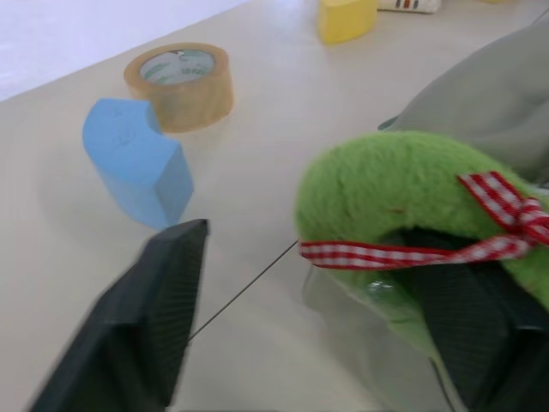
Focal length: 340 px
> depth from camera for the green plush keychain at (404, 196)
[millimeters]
79 mm
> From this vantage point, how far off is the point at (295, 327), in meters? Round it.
0.20 m
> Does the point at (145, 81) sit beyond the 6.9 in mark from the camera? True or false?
true
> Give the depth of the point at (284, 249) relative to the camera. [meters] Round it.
0.24 m
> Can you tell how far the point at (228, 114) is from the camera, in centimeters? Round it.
36 cm
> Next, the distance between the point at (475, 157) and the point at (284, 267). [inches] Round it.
7 in
